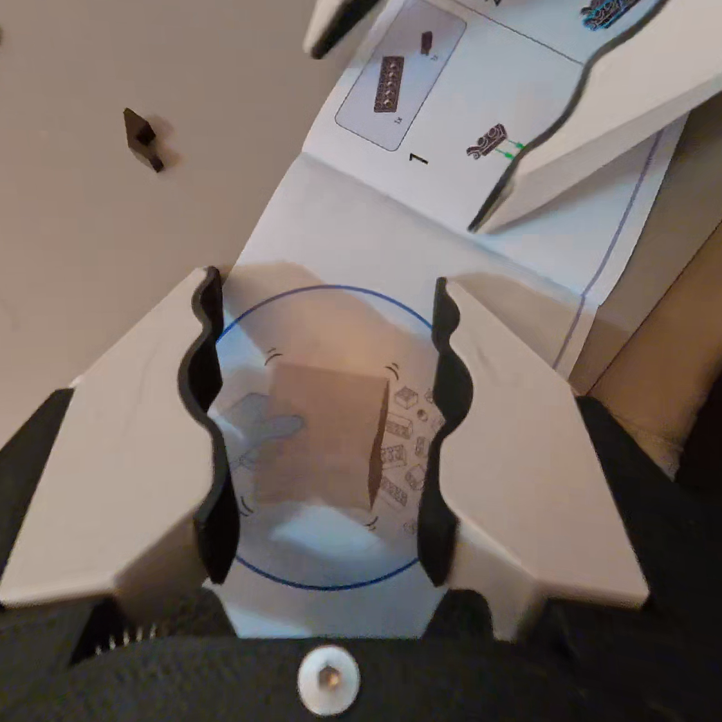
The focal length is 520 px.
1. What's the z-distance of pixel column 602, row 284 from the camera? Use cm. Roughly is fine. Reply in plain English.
About 16 cm from the camera.
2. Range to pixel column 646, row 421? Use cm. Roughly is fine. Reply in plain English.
Looks like 16 cm.
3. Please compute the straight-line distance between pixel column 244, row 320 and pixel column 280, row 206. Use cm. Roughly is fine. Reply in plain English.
Around 4 cm, point to point.
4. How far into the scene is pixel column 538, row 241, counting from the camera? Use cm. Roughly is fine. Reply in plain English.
Roughly 16 cm.
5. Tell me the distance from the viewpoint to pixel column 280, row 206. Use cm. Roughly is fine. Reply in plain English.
About 15 cm from the camera.
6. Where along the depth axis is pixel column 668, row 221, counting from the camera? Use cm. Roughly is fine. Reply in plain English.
That's 16 cm.
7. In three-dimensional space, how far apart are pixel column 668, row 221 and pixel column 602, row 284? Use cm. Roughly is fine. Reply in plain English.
Roughly 3 cm in a straight line.
